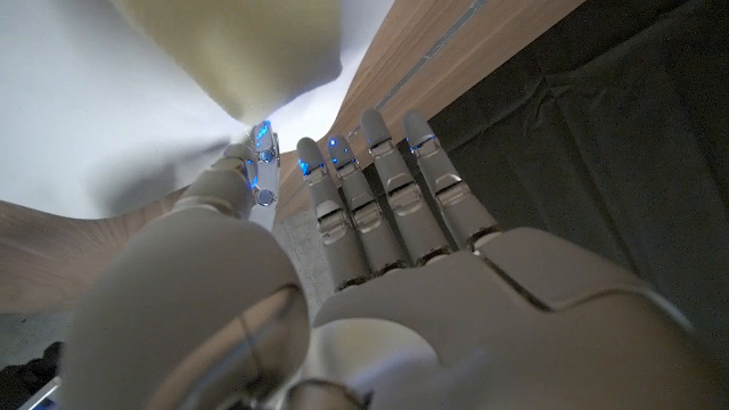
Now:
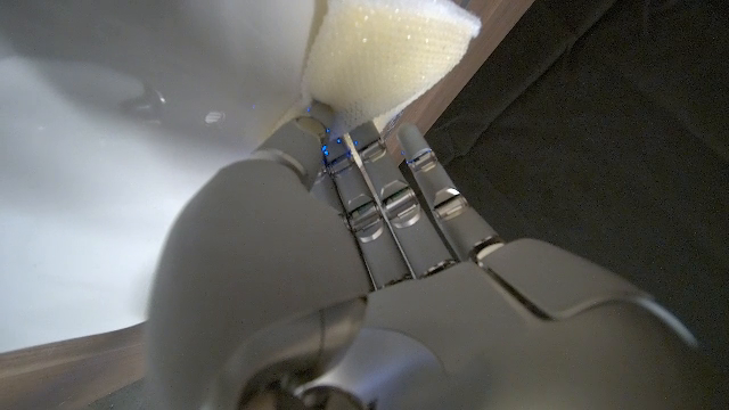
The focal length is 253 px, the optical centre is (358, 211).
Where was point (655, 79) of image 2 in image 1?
[509, 134]
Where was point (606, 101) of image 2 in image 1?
[482, 141]
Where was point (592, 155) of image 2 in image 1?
[469, 179]
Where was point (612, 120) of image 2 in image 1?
[483, 155]
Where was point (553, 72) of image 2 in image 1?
[457, 108]
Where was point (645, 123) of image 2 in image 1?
[500, 163]
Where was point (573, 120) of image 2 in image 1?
[462, 148]
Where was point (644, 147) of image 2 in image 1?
[496, 180]
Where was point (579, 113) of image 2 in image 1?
[466, 144]
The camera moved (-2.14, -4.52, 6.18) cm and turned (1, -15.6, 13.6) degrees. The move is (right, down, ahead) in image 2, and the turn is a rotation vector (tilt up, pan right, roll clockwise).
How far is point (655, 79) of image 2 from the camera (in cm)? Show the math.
Match in image 1: (509, 134)
Lens distortion: small, but non-square pixels can throw off triangulation
Depth ~ 32.6 cm
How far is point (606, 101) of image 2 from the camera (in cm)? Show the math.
Match in image 1: (482, 141)
Lens distortion: small, but non-square pixels can throw off triangulation
Depth ~ 37.3 cm
